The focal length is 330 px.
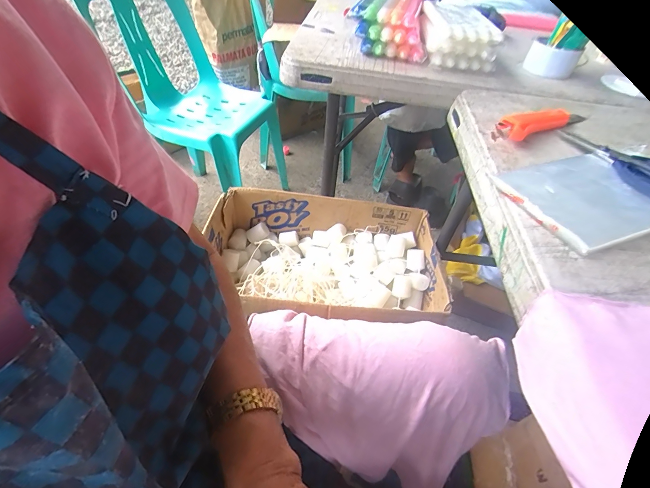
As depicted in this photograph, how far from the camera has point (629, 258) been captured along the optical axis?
276 mm

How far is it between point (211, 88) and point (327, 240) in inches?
37.26

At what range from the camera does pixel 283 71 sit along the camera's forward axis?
23.41 inches

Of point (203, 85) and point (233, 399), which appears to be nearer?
point (233, 399)

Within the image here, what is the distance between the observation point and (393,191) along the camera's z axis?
1482 millimetres

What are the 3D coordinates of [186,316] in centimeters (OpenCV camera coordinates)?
(-7.0, 3.7, 16.6)

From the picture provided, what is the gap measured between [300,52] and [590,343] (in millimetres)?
623

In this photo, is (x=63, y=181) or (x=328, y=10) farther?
(x=328, y=10)

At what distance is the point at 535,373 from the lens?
0.744ft

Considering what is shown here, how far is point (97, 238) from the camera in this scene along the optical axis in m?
0.13

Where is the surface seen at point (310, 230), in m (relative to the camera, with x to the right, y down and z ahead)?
(-0.034, -0.033, 0.790)

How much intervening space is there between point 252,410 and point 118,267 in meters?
0.13

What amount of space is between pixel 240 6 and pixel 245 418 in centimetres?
199.1

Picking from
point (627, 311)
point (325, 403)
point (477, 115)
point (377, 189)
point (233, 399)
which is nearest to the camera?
point (233, 399)

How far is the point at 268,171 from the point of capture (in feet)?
5.30

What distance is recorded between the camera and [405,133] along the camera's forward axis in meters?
1.13

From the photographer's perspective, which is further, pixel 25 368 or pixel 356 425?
pixel 356 425

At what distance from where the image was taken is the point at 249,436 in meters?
0.20

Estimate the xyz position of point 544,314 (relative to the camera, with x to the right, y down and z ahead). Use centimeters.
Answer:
(16.3, 5.2, 24.2)

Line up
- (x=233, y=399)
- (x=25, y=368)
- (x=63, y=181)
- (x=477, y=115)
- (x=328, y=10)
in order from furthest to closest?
1. (x=328, y=10)
2. (x=477, y=115)
3. (x=233, y=399)
4. (x=63, y=181)
5. (x=25, y=368)

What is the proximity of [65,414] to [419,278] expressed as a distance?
2.131ft

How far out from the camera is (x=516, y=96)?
0.52 meters

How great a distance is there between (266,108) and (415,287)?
3.144ft
